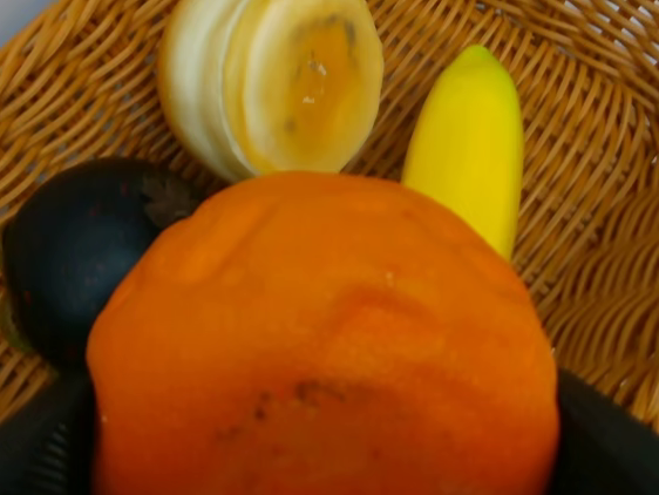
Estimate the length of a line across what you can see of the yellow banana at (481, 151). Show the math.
True span ≈ 3.2 cm
Opposite edges: (411, 144), (523, 156)
Span in the image = √((523 − 411)² + (156 − 144)²) = 113 px
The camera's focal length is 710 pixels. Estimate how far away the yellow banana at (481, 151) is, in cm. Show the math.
Distance = focal length × true span ÷ span in the image = 710 × 3.2 ÷ 113 = 20.1 cm
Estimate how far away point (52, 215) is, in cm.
17.1
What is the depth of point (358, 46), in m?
0.206
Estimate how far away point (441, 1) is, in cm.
26.9
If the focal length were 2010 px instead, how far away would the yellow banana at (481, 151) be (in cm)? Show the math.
Distance = focal length × true span ÷ span in the image = 2010 × 3.2 ÷ 113 = 56.9 cm
